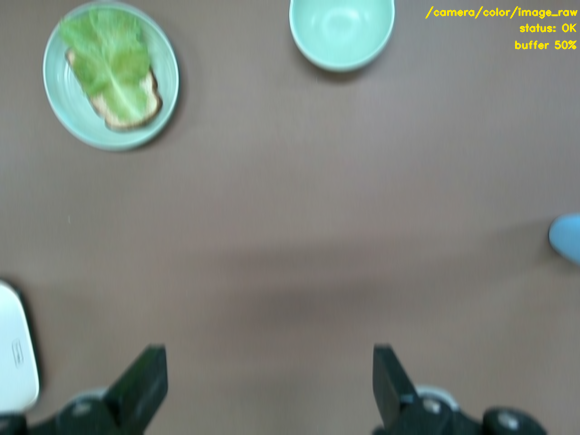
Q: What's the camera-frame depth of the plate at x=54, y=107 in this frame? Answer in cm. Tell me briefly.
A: The depth at the plate at x=54, y=107 is 51.1 centimetres.
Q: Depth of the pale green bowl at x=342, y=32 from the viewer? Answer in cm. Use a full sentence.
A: Seen from the camera, the pale green bowl at x=342, y=32 lies at a depth of 48.7 centimetres.
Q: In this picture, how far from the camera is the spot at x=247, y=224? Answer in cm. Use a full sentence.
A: The distance between the lens and the spot at x=247, y=224 is 55.0 centimetres.
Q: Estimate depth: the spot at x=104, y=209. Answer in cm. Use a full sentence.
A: In this image, the depth of the spot at x=104, y=209 is roughly 55.8 centimetres.
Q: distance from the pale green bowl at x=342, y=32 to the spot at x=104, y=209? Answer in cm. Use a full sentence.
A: Taking depth into account, the pale green bowl at x=342, y=32 and the spot at x=104, y=209 are 44.9 centimetres apart.
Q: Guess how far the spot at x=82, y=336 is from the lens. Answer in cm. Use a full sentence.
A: The spot at x=82, y=336 lies at roughly 59.5 centimetres from the camera.
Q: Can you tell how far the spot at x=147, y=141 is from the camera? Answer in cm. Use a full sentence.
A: The camera's distance to the spot at x=147, y=141 comes out to 53.7 centimetres.
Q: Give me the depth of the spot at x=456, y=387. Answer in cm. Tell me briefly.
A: The spot at x=456, y=387 sits 57.5 centimetres from the camera.
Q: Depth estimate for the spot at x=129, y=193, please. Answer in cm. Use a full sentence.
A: The estimated depth of the spot at x=129, y=193 from the camera is 55.2 centimetres.
